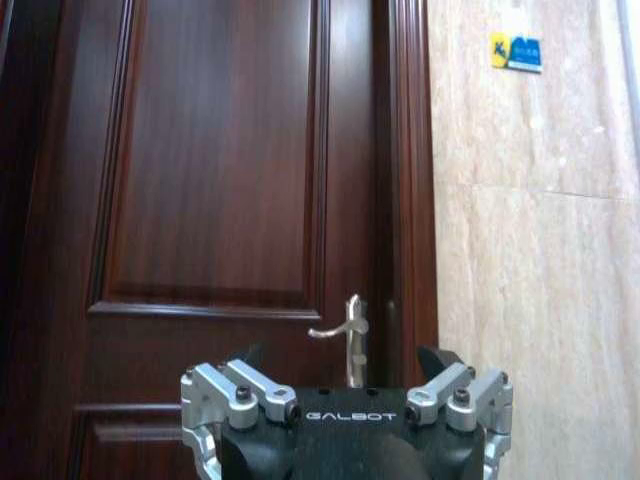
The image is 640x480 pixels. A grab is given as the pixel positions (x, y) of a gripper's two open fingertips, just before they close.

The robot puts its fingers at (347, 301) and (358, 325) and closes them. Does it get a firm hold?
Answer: No

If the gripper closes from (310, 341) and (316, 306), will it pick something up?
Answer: No

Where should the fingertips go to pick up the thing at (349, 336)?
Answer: [[334, 345], [346, 311]]

